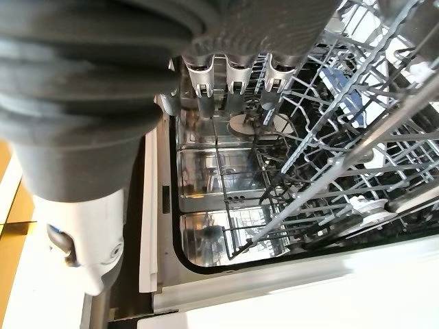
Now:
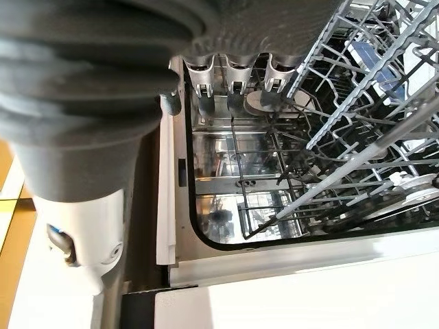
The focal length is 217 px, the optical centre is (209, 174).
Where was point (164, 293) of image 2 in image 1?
[145, 320]
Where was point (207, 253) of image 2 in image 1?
[190, 277]
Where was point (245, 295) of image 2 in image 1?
[220, 318]
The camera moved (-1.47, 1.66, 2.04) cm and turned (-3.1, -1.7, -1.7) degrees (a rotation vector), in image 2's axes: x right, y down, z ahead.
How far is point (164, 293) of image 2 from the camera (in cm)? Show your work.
Same point in image 1: (145, 320)
Lens distortion: small
Without the rotation = (145, 320) rotated by (3.1, 1.7, 1.7) degrees = (150, 301)
Shift in x = 150 − 164 = -14 px
Pixels from centre = 150 − 209 = -59 px
Depth = (focal length × move right − pixels from centre × move ahead) / shift = (217 × (-1.47) − (-59) × 2.04) / (-14) = (-318.99 − (-120.36)) / (-14) = -198.63 / (-14) = 14.2 cm
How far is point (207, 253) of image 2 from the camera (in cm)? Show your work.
Same point in image 1: (190, 277)
Lens distortion: small
Without the rotation = (190, 277) rotated by (3.1, 1.7, 1.7) degrees = (194, 262)
Shift in x = 194 − 207 = -13 px
Pixels from centre = 194 − 209 = -15 px
Depth = (focal length × move right − pixels from centre × move ahead) / shift = (217 × (-1.47) − (-15) × 2.04) / (-13) = (-318.99 − (-30.6)) / (-13) = -288.39 / (-13) = 22.2 cm
